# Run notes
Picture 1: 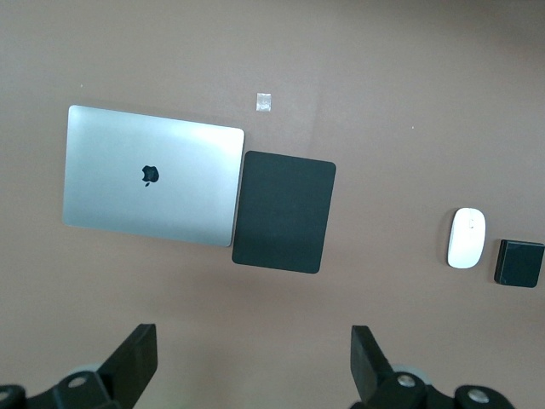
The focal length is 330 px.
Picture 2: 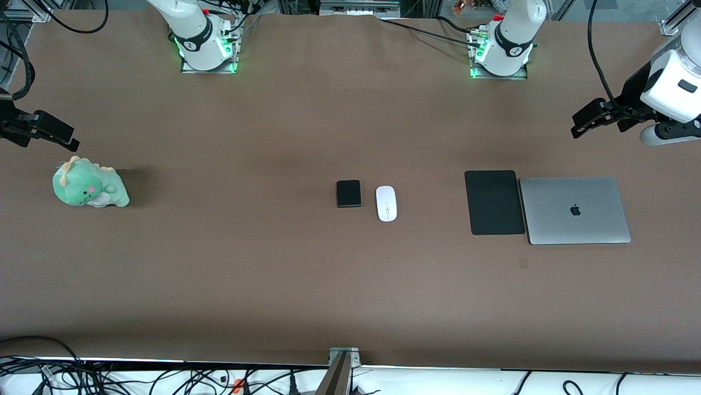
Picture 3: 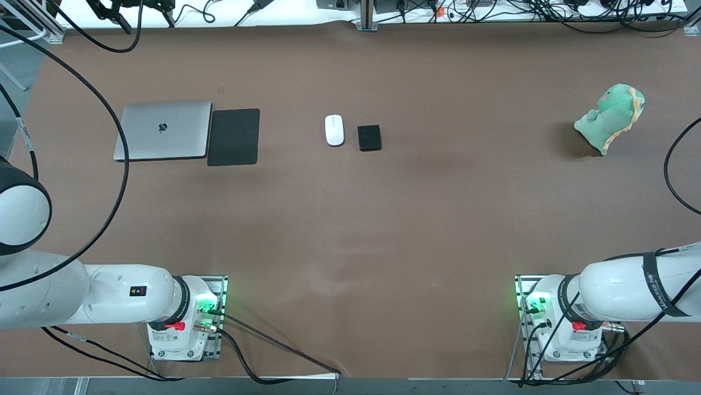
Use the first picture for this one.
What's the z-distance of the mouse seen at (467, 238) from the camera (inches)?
23.0 inches
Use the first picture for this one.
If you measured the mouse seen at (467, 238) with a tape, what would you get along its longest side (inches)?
4.4 inches
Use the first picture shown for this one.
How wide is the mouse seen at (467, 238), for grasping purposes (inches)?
2.4 inches
